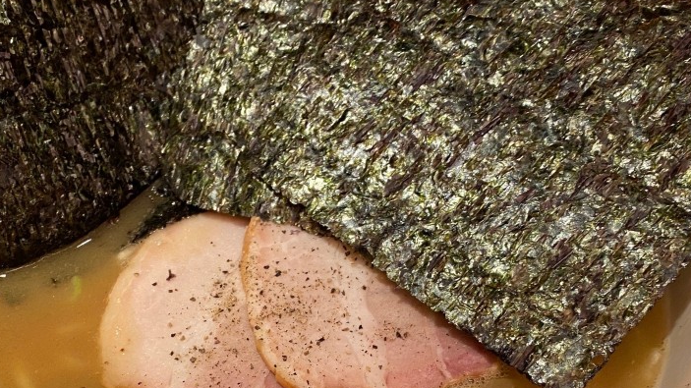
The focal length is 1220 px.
(1) how far away is the sliced pork with fat rim @ (346, 323) from the camera in this shot
In centimeters, please. Answer in a sentence.
Solution: I'd say 30.3 cm.
(2) What is the Euclidean distance between the sliced pork with fat rim @ (346, 323) and the point at (454, 134) (centimeters)? Tell me briefly.
Solution: Estimated: 5.3 cm.
(3) Not the pixel distance, the real one: how far is the point at (300, 104) from the point at (211, 369) (centimeters)? Answer in a sentence.
Solution: The distance is about 6.9 cm.
(4) How far back from the lens is the point at (211, 369) (centimeters)? Tell me briefly.
Solution: Around 30.1 cm.
(5) From the camera, how far is the point at (300, 104) (centimeters)? Tell me briefly.
Solution: Approximately 30.2 cm.
